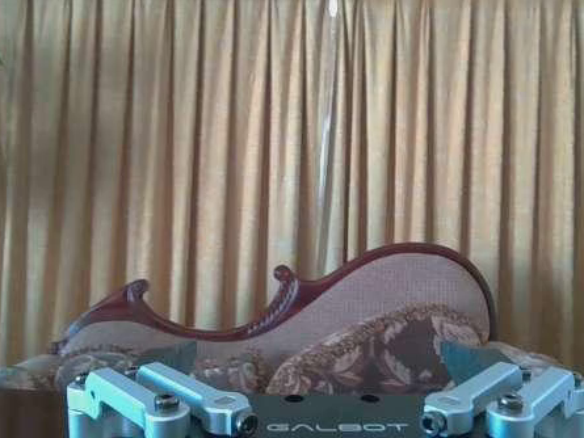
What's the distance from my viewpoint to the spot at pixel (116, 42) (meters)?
2.60 meters.
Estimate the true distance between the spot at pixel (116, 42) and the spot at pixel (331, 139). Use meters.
1.19 meters.
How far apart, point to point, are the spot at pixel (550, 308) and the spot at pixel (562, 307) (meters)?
0.05 meters.
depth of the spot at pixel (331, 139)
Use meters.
2.51 meters.
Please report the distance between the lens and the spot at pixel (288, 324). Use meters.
1.94 meters.
